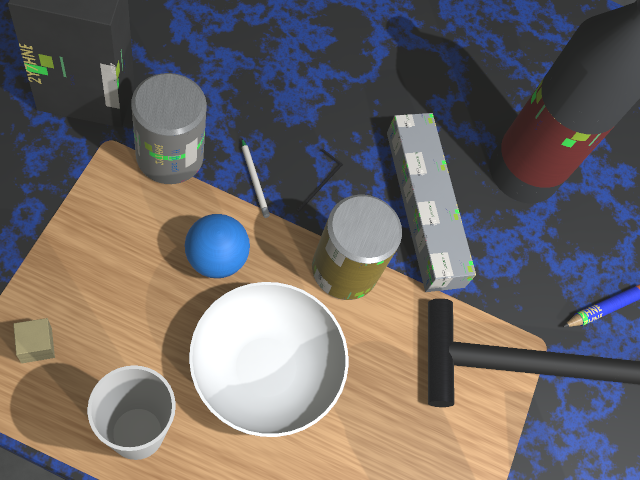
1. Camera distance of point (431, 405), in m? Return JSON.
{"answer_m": 0.841}
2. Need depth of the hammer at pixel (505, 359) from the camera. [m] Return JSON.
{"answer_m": 0.853}
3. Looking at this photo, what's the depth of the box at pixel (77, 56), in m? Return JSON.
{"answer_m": 0.813}
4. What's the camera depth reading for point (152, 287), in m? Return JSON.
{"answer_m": 0.850}
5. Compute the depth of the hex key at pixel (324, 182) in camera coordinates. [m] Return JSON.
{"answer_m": 0.932}
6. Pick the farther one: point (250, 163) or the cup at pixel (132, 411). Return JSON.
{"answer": "point (250, 163)"}
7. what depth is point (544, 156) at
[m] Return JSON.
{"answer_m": 0.879}
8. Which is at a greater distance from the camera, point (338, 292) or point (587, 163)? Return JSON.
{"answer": "point (587, 163)"}
